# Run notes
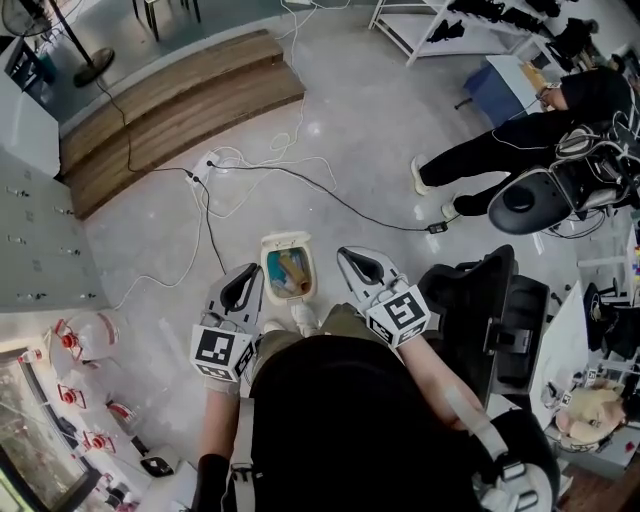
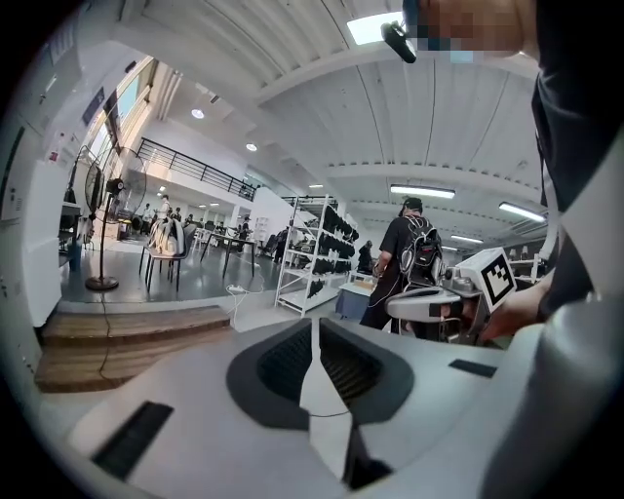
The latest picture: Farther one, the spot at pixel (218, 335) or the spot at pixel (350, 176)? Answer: the spot at pixel (350, 176)
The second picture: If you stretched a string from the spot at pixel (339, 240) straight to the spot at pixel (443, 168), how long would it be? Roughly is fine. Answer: 2.3 m
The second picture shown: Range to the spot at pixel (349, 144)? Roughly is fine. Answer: 2.1 m
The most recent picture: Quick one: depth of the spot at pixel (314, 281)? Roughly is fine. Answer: 2.3 m
